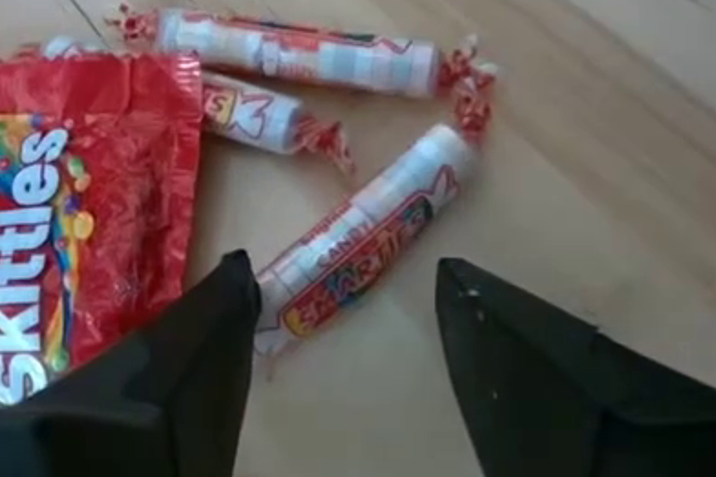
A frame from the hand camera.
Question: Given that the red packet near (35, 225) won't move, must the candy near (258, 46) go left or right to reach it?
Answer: left

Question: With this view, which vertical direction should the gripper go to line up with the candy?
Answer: up

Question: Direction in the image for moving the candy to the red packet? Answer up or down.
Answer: down

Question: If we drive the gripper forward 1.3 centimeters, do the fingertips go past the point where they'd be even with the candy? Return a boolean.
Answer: false

